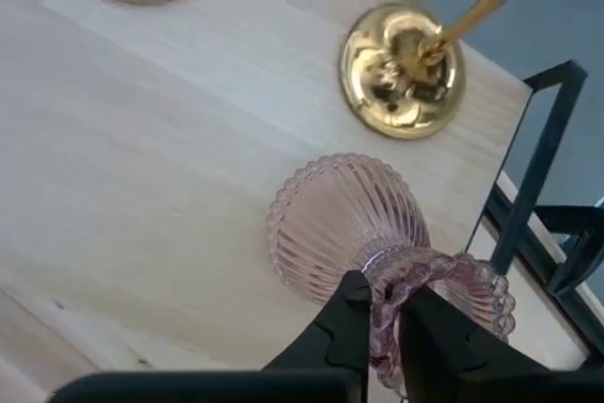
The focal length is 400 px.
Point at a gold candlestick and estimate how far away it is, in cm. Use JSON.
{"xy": [400, 62], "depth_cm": 18.7}
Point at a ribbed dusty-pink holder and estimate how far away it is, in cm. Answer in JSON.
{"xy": [346, 219], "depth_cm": 14.5}
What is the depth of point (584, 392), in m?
0.04
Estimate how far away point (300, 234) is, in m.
0.15
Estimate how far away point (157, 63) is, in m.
0.17
